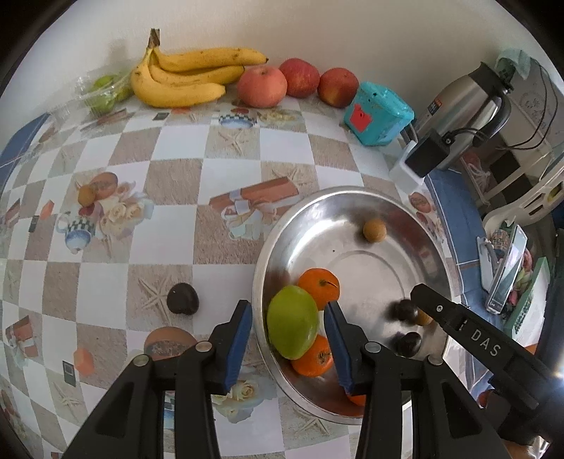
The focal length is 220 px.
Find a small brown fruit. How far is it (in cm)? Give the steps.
Position in the image: (374, 228)
Edge pixels: (371, 219), (377, 242)
Apparent size = √((377 − 371)² + (242 − 219)²) = 24 px
Actual size ≈ 2.5 cm
Depth = focal length × actual size / apparent size = 220 × 2.5 / 24 = 22.9 cm
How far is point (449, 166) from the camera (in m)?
0.361
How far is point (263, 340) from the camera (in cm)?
14.2
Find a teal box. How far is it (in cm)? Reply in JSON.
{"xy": [376, 115], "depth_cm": 24.6}
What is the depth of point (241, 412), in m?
0.143
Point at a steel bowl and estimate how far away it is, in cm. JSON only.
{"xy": [320, 233], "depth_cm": 21.7}
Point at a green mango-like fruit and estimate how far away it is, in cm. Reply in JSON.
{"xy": [292, 319], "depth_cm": 13.8}
